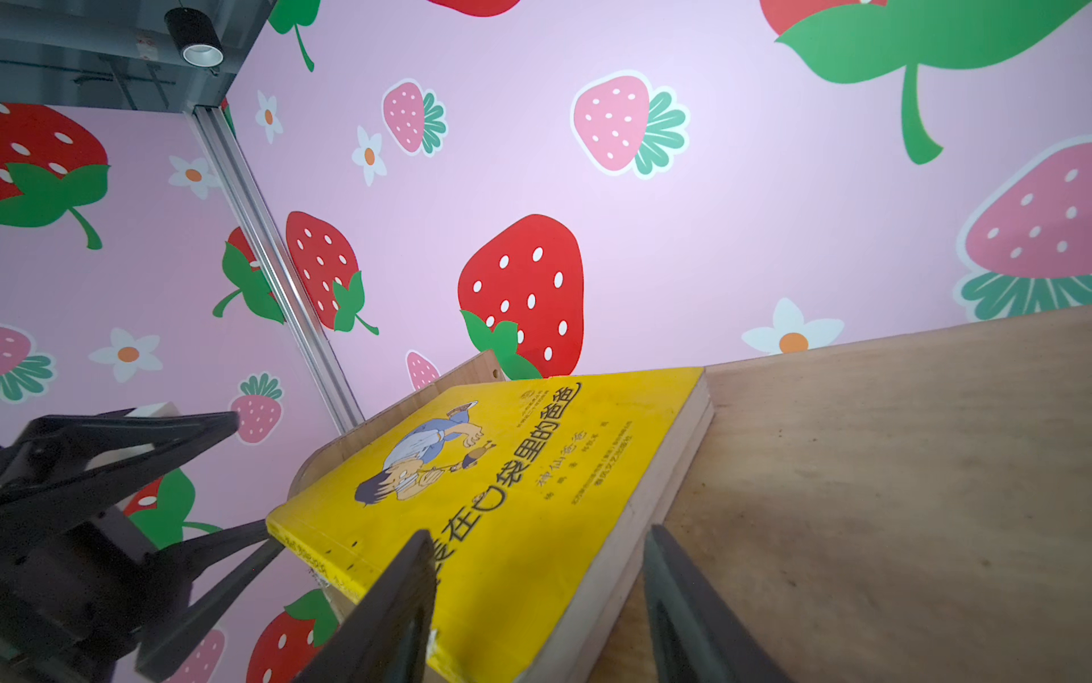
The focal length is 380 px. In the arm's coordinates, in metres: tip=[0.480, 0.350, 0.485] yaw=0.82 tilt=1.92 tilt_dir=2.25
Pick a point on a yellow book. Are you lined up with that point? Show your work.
Yellow book: at (536, 473)
Spot straight below the gripper: (564, 625)
Error right in the image: about -0.003 m
Error up in the image: about 0.065 m
Image right, in the arm's axes = (cos(yaw), sin(yaw)) = (cos(0.82), sin(0.82)) = (0.682, 0.731)
Image up, in the arm's axes = (-sin(yaw), cos(yaw)) = (-0.731, 0.682)
Move = error right * image right + error up * image up = -0.003 * (0.682, 0.731) + 0.065 * (-0.731, 0.682) = (-0.050, 0.042) m
Goal = tip + move = (0.480, 0.350) + (-0.050, 0.042) = (0.430, 0.392) m
Distance to move = sqrt((-0.050)^2 + 0.042^2) = 0.065 m
Lined up (within 0.02 m)? 0.065 >= 0.02, so no
